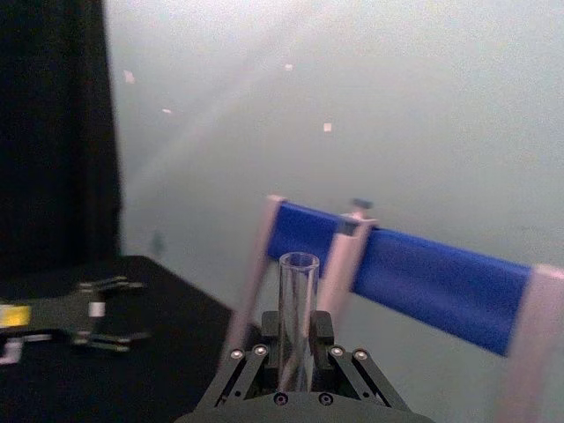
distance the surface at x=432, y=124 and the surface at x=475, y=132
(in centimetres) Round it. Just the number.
5
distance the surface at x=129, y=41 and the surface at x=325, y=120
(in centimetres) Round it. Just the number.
64
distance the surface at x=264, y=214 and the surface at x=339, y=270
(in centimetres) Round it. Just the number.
14
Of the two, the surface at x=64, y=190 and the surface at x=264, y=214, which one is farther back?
surface at x=64, y=190
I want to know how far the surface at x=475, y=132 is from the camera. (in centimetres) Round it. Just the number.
36
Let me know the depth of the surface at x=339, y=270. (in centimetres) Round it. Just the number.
32
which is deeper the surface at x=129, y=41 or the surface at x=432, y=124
surface at x=129, y=41
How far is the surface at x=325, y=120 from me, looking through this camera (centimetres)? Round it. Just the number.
49
